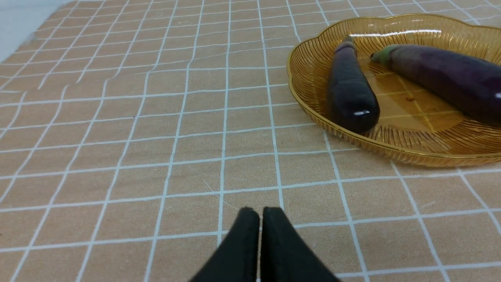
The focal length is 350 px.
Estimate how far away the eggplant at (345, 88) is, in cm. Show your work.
True size ≈ 3.8 cm
Edges: (326, 97), (367, 80)
Size in the image = sqrt((367 - 326)^2 + (97 - 80)^2) = 44 px
Distance from the camera = focal length * true size / size in the image = 350 * 3.8 / 44 = 30.2 cm
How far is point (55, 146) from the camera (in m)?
0.344
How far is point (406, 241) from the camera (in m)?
0.240
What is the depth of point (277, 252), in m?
0.087
